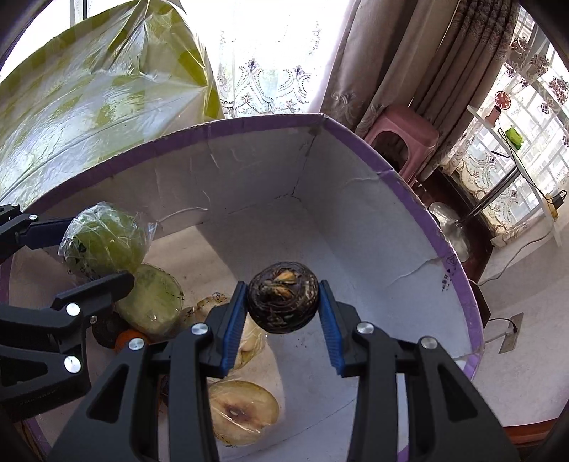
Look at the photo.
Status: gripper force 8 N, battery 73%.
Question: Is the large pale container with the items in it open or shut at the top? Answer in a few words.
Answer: Open at the top

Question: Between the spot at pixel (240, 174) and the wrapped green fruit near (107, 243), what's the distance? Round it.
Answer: 13 cm

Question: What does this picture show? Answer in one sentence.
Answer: A black gripper holds a dark round object above a pale, purple-rimmed container with several produce-like items in it, in a room with curtains and a pink stool.

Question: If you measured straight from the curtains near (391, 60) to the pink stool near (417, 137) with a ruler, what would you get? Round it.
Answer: 35 cm

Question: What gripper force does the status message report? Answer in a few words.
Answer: 8 N

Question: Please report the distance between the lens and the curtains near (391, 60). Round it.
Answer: 56 cm

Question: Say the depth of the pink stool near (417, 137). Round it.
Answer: 74 cm

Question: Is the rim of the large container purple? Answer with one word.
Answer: Yes

